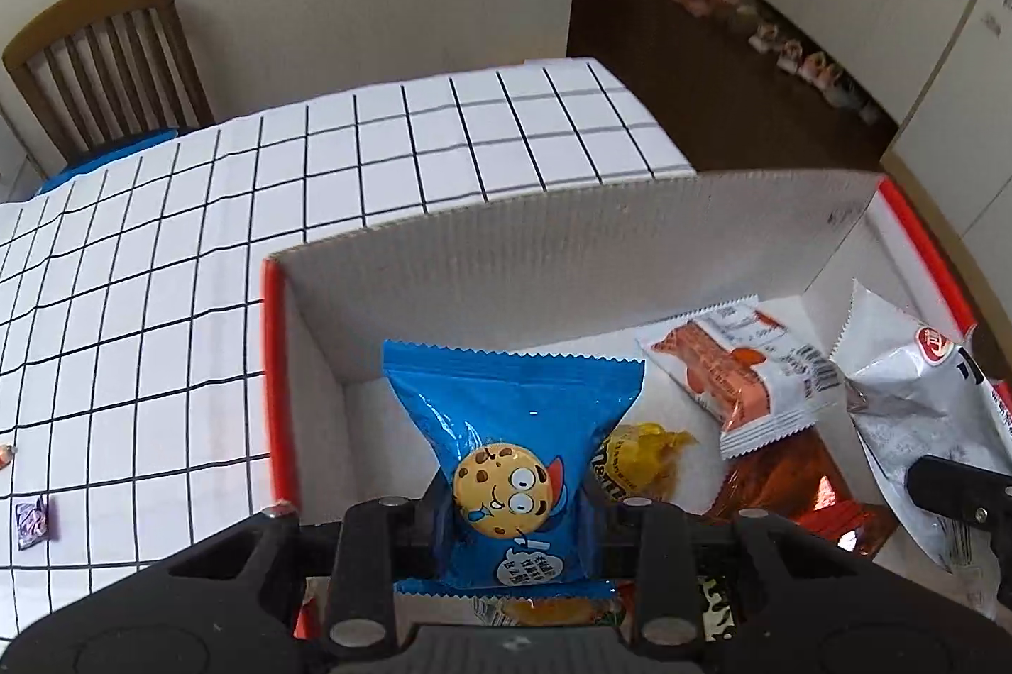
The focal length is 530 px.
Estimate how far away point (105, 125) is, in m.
0.809
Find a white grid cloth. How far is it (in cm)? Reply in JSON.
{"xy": [108, 301], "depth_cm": 28.5}
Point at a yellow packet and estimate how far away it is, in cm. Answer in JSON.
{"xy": [636, 460], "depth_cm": 20.9}
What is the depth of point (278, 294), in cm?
16.8
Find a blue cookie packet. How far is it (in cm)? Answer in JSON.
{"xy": [514, 428], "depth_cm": 13.2}
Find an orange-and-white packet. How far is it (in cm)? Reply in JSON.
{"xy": [762, 380], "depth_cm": 21.3}
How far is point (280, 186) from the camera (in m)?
0.331
